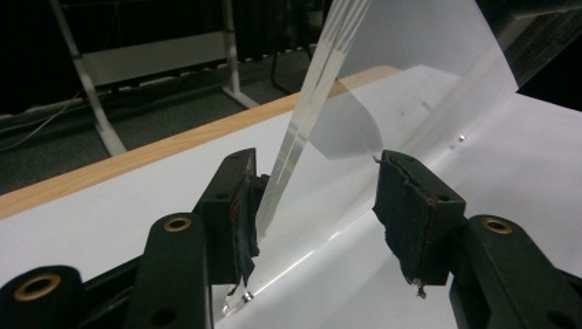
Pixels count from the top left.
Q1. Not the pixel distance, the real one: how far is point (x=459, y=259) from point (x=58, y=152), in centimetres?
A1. about 177.4 centimetres

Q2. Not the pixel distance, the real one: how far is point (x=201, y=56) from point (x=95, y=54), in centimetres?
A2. about 54.8 centimetres

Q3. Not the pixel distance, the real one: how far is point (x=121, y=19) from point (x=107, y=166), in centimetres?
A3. about 171.3 centimetres

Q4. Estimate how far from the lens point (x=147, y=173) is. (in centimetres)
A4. about 30.8 centimetres

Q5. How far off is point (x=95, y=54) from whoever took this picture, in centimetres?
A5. about 140.1 centimetres

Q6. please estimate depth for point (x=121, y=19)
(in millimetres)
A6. about 1653 millimetres

